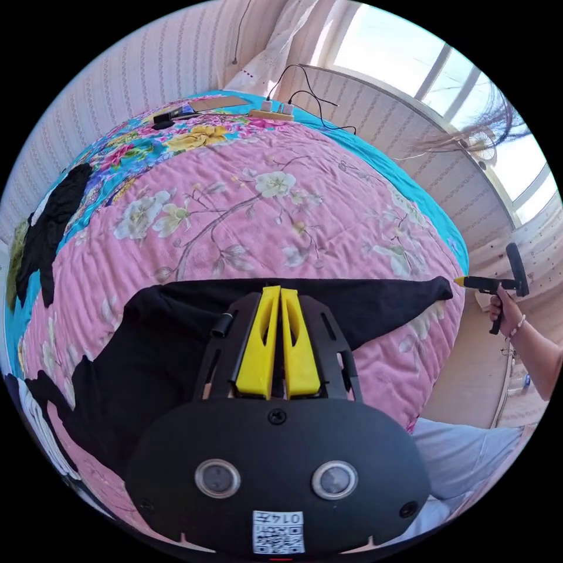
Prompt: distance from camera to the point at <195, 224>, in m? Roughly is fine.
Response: 0.39 m.

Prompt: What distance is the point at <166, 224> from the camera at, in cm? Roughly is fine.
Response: 37 cm.

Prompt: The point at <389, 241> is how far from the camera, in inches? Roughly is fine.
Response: 21 in.

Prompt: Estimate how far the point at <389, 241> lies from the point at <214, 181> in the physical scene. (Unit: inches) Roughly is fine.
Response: 25 in.

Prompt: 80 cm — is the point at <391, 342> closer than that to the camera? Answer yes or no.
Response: Yes.

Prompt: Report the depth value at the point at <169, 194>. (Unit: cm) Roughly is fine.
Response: 40 cm.

